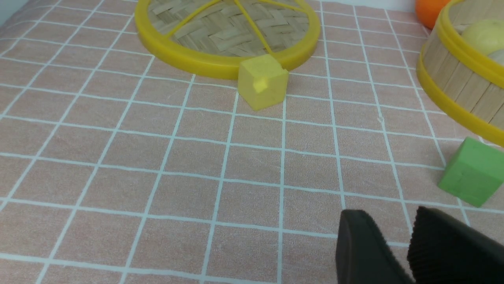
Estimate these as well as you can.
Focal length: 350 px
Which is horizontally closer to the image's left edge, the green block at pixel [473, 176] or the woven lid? the woven lid
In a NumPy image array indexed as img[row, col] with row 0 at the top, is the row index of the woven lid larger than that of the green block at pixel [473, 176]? no
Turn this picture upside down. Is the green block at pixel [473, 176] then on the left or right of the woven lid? left
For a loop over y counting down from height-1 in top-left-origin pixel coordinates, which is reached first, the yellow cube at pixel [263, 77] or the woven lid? the yellow cube
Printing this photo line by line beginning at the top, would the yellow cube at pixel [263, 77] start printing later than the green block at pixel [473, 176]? no
